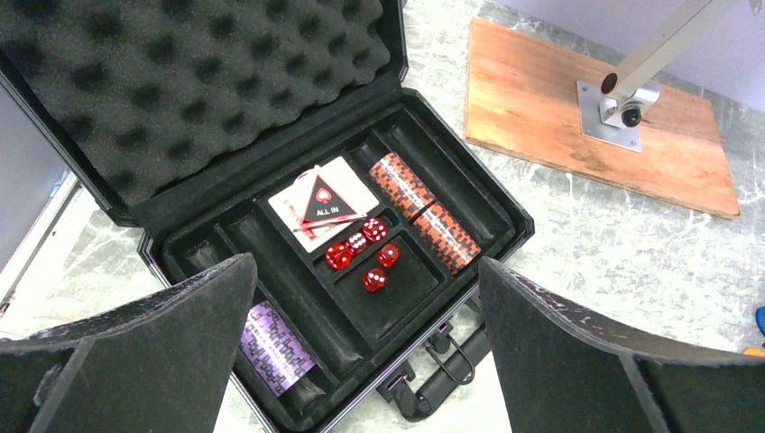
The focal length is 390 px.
Operator: The purple chip roll closer than 10 centimetres to the fingertips? Return a boolean.
Robot: False
Operator: How far do I need to slide sideways to line up with the red die seen at (338,254)? A rough figure will do.
Robot: 4 centimetres to the left
Operator: Compute the lateral displacement of the case seen at (192,98) from the center of the fingertips. A rough figure will do.
Robot: 15 centimetres to the left
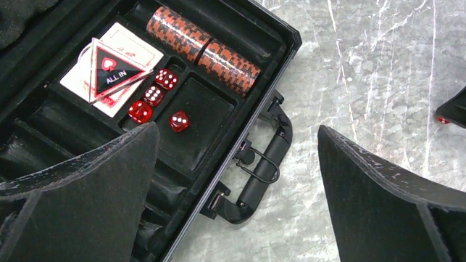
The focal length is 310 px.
Operator: The red die seen at (140,111) closer than 10 centimetres to the fingertips? Return a boolean.
Robot: False
Operator: How far do I need to slide sideways to line up with the case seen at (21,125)? A rough figure will do.
Robot: 21 centimetres to the left
Operator: Compute the lateral displacement of the triangle from the center of the fingertips. A rough figure will do.
Robot: 13 centimetres to the left
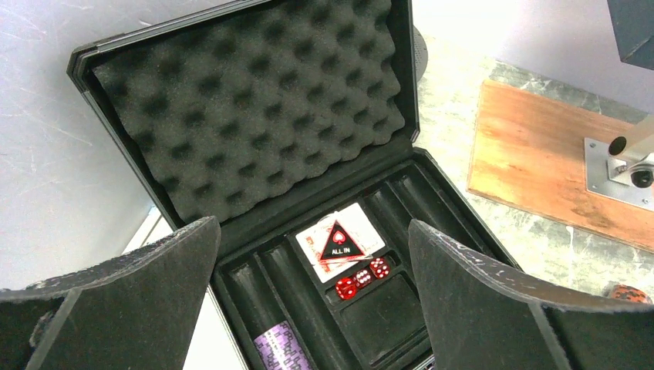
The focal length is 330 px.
Operator: The purple chip roll closer than 40 centimetres to the fingertips? Return a boolean.
Robot: True
